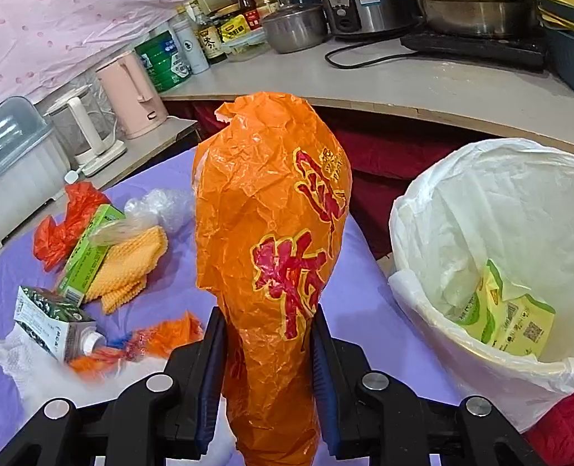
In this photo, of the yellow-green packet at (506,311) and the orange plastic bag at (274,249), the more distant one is the yellow-green packet.
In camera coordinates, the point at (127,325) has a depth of thirty-two centimetres.
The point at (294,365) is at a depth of ten centimetres.
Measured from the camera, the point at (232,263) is ten centimetres away.
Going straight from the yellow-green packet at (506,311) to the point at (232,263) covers thirty-eight centimetres.
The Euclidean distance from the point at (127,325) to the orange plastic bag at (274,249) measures twenty-nine centimetres.
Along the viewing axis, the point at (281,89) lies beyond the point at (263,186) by fifty-two centimetres.
